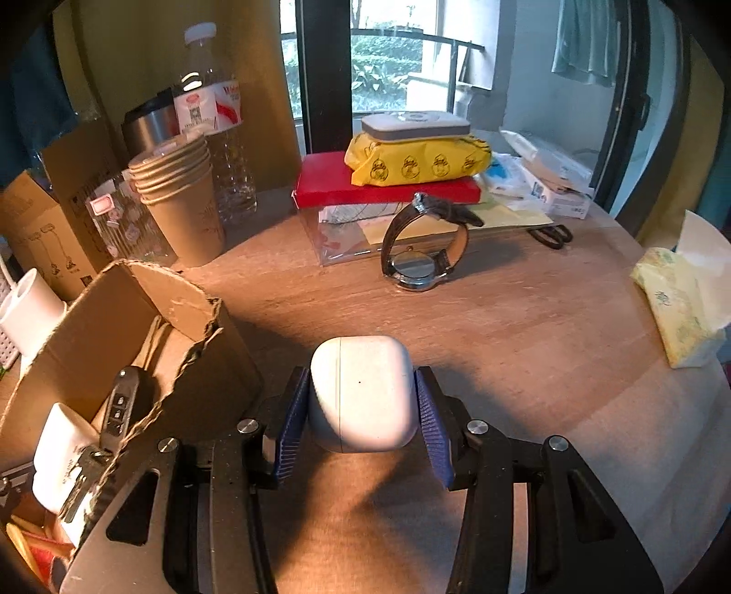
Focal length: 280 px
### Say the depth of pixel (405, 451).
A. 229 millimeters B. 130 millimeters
B.

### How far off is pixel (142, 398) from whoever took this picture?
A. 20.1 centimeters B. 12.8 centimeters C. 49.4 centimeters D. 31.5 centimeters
B.

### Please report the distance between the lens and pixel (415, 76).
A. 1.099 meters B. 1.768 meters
B.

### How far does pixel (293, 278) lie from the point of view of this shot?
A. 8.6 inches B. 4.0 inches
A.

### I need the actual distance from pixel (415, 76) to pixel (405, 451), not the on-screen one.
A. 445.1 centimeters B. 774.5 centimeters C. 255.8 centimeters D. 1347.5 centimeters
C.

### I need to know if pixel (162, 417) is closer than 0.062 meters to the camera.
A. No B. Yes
A.

